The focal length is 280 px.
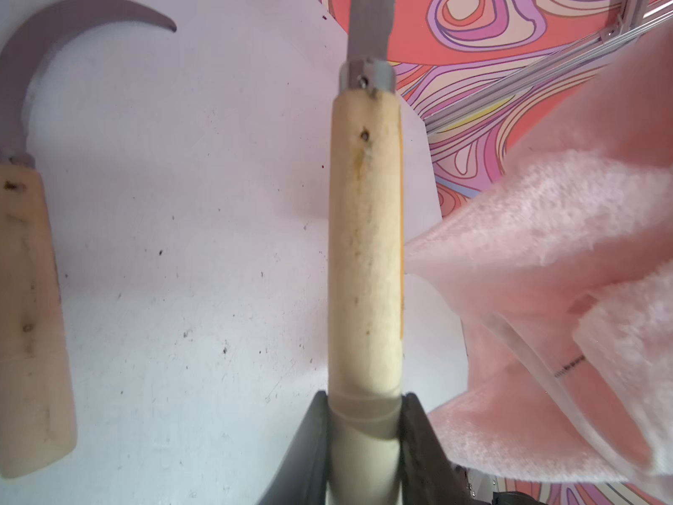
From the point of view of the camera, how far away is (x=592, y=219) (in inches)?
5.20

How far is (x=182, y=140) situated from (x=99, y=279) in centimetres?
11.0

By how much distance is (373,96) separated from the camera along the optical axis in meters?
0.080

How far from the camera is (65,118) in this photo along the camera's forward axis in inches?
6.99

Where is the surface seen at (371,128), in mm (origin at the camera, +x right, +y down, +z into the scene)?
(10, -33, 80)

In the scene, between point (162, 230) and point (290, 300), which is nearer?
point (162, 230)

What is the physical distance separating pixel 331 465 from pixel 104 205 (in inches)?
7.54

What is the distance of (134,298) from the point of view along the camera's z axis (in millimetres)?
186

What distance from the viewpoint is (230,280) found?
0.773 feet

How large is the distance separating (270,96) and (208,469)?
317 mm

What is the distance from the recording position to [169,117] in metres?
0.224

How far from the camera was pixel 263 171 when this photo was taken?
0.283 metres

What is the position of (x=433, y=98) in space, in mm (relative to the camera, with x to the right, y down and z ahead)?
(257, -382, 721)

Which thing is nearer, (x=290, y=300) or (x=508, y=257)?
(x=508, y=257)

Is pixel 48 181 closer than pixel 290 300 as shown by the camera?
Yes

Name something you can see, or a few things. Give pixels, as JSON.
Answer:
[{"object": "pale wooden handle", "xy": [21, 306]}]

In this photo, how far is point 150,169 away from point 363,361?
0.669 ft

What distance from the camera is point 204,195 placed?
0.233 metres
